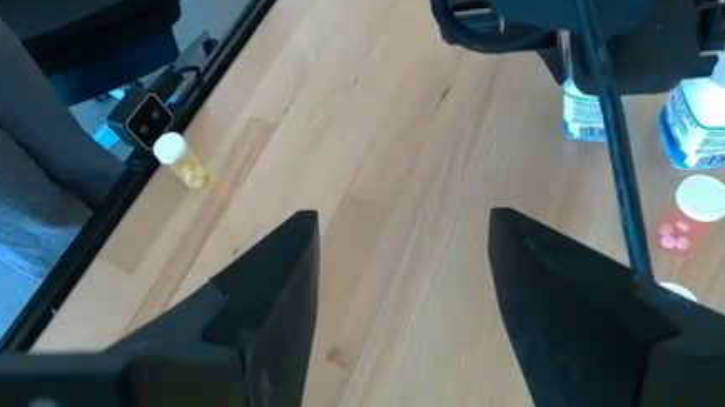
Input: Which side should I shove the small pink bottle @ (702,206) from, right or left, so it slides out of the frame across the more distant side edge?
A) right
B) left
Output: A
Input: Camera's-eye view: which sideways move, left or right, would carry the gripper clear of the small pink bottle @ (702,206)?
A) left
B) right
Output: A
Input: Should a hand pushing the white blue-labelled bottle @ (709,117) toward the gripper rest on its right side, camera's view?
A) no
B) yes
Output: B
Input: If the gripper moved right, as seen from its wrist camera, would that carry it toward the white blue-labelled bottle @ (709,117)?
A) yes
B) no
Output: A
